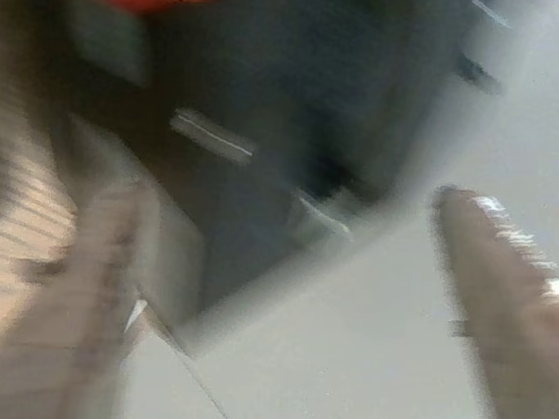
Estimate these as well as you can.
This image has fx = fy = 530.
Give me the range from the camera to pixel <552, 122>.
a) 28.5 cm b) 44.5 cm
b)
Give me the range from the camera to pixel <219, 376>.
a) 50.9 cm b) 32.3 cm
a)
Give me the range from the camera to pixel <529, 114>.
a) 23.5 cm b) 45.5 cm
b)
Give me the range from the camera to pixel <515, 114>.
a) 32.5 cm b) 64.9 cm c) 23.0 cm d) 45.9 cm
d)
